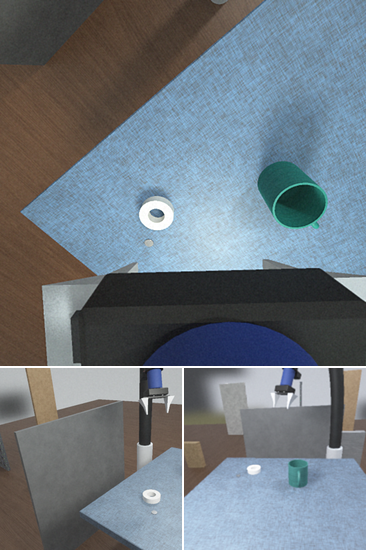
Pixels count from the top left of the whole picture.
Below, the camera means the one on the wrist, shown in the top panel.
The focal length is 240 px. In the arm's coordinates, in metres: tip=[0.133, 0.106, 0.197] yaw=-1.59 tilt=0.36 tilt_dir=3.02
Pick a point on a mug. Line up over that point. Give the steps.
Mug: pixel (295, 200)
Where the gripper would land: (193, 142)
Gap right in the image ≈ 0.178 m
Gap up in the image ≈ -0.103 m
Image right, in the arm's axes = (cos(yaw), sin(yaw)) = (cos(-1.59), sin(-1.59)) = (-0.019, -1.000)
Image up, in the arm's axes = (-sin(yaw), cos(yaw)) = (1.000, -0.019)
Move = gap right · image right + gap up · image up = 0.178 · (-0.019, -1.000) + (-0.103) · (1.000, -0.019) = (-0.106, -0.176) m
Goal = tip + move = (0.133, 0.106) + (-0.106, -0.176) = (0.027, -0.070) m
Length of the move = √((-0.106)² + (-0.176)²) = 0.205 m
Lined up already (within 0.02 m)? 0.205 ≥ 0.02, so no
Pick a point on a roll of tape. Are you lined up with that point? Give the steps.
Roll of tape: pixel (154, 220)
Where the gripper would land: (193, 142)
Gap right in the image ≈ -0.075 m
Gap up in the image ≈ -0.148 m
Image right, in the arm's axes = (cos(yaw), sin(yaw)) = (cos(-1.59), sin(-1.59)) = (-0.019, -1.000)
Image up, in the arm's axes = (-sin(yaw), cos(yaw)) = (1.000, -0.019)
Move = gap right · image right + gap up · image up = -0.075 · (-0.019, -1.000) + (-0.148) · (1.000, -0.019) = (-0.147, 0.078) m
Goal = tip + move = (0.133, 0.106) + (-0.147, 0.078) = (-0.014, 0.184) m
Length of the move = √((-0.147)² + 0.078²) = 0.166 m
Lined up (within 0.02 m)? 0.166 ≥ 0.02, so no
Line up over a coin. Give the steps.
Coin: pixel (149, 242)
Where the gripper would land: (193, 142)
Gap right in the image ≈ -0.092 m
Gap up in the image ≈ -0.209 m
Image right, in the arm's axes = (cos(yaw), sin(yaw)) = (cos(-1.59), sin(-1.59)) = (-0.019, -1.000)
Image up, in the arm's axes = (-sin(yaw), cos(yaw)) = (1.000, -0.019)
Move = gap right · image right + gap up · image up = -0.092 · (-0.019, -1.000) + (-0.209) · (1.000, -0.019) = (-0.207, 0.096) m
Goal = tip + move = (0.133, 0.106) + (-0.207, 0.096) = (-0.074, 0.202) m
Length of the move = √((-0.207)² + 0.096²) = 0.228 m
Lined up already (within 0.02 m)? 0.228 ≥ 0.02, so no
